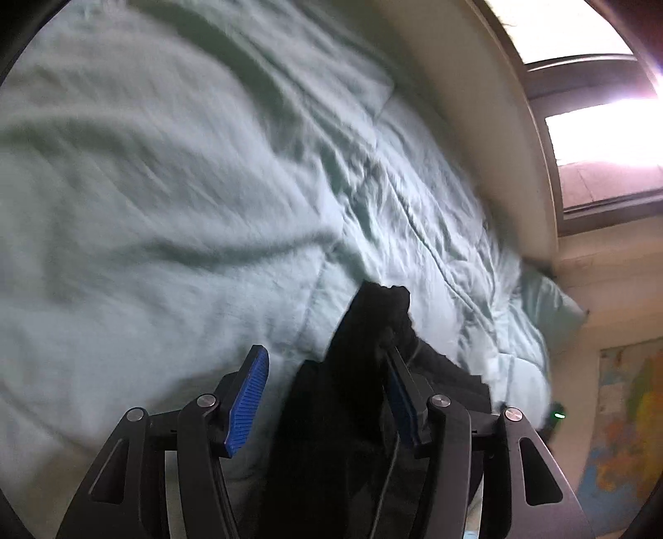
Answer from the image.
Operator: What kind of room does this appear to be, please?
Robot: A bedroom
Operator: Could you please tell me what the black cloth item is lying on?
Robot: The black cloth item is lying on a pale blue-green quilt.
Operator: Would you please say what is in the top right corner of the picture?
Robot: It is a window with bright light coming through it.
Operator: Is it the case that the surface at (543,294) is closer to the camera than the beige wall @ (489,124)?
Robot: no
